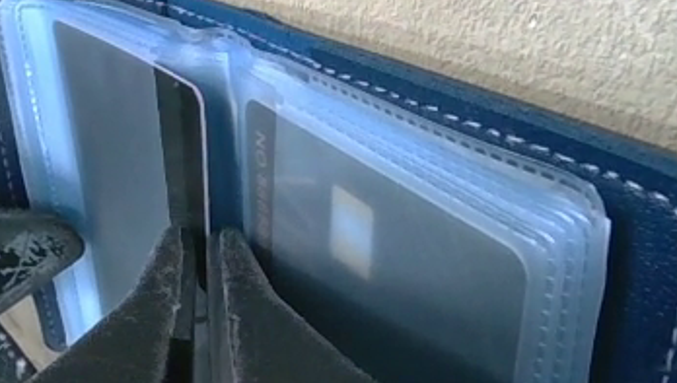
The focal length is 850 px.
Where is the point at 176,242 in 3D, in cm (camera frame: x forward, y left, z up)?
(12.9, 2.5, -0.8)

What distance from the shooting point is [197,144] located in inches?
5.36

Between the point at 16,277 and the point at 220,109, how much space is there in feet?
0.253

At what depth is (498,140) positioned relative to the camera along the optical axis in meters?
0.098

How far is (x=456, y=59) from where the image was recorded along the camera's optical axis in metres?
0.106

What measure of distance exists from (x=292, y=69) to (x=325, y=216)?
21mm

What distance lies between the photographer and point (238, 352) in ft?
0.292

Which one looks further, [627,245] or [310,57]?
[310,57]

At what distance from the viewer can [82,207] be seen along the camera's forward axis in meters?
0.178

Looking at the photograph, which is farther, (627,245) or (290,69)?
(290,69)

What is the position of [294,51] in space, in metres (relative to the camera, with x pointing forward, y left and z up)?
(0.120, 0.007, 0.020)

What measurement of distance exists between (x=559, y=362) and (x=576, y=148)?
0.97 inches

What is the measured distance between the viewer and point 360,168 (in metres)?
0.112

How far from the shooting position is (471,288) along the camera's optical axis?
4.10 inches

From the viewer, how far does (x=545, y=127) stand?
0.094 metres

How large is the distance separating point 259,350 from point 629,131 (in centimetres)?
4.5

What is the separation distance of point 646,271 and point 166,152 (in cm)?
8.3

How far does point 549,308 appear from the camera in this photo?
96 millimetres

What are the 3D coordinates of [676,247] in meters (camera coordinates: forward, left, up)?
(0.087, -0.032, -0.005)

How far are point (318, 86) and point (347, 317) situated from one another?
0.034 meters
